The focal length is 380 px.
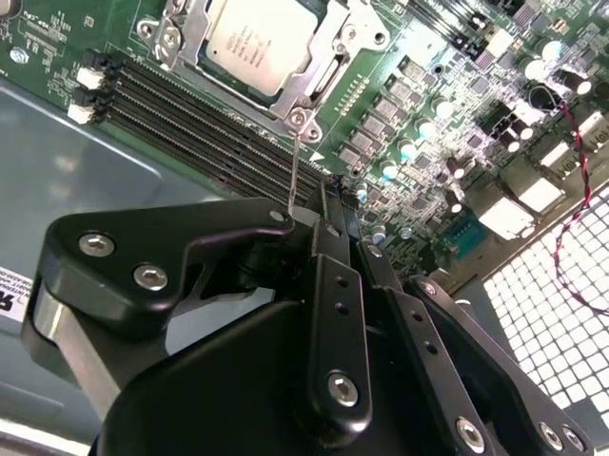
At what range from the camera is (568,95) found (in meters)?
0.179

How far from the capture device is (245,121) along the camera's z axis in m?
0.199

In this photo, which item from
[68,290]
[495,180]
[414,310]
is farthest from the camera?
[495,180]

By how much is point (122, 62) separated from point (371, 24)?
0.392ft

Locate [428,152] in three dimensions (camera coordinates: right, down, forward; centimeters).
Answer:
(6.8, -4.0, 20.3)

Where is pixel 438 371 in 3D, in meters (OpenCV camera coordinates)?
(0.028, 0.030, 0.077)

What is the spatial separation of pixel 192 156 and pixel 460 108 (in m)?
0.144

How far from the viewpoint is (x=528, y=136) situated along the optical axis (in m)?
0.182

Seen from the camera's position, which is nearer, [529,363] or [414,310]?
[414,310]

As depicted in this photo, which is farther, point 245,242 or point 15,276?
point 15,276

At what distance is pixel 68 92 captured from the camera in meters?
0.198

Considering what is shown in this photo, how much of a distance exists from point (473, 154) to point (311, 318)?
0.163 meters

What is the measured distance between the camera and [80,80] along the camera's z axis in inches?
6.88

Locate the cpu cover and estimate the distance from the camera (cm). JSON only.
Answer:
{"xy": [319, 77], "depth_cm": 17.9}

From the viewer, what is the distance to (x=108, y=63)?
0.571 feet

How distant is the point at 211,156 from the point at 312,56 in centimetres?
7.8

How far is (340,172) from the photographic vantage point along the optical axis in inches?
8.38

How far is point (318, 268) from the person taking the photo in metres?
0.095
